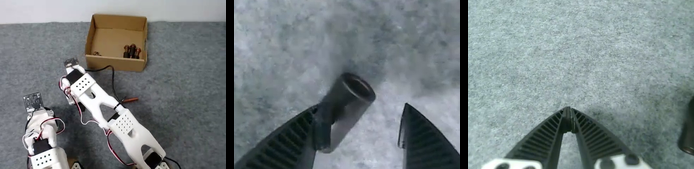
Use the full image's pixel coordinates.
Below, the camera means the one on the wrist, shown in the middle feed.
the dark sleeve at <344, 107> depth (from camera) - 5 inches
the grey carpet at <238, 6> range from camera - 5 inches
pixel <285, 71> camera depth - 5 inches
